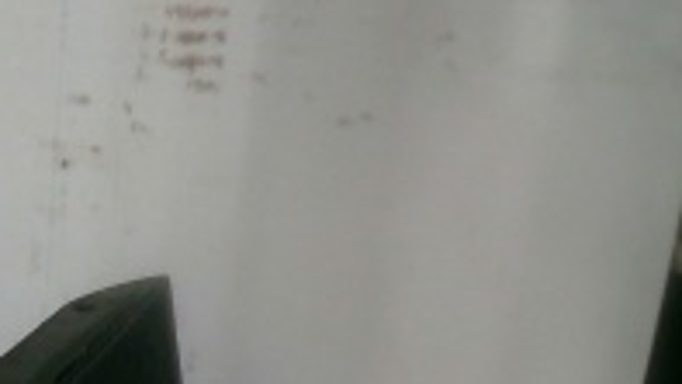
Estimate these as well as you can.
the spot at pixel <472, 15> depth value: 358 mm
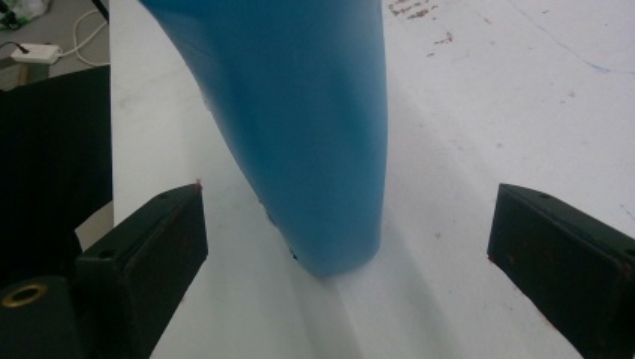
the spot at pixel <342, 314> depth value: 141 mm
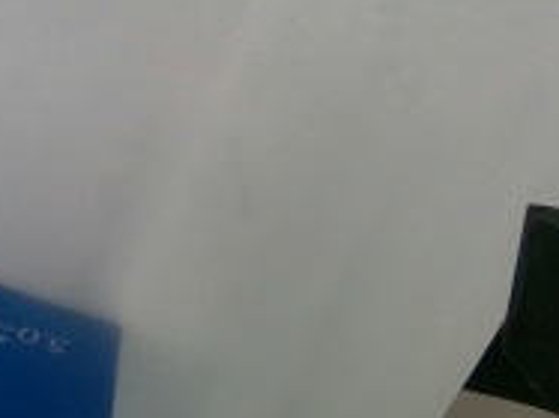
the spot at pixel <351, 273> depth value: 274 mm
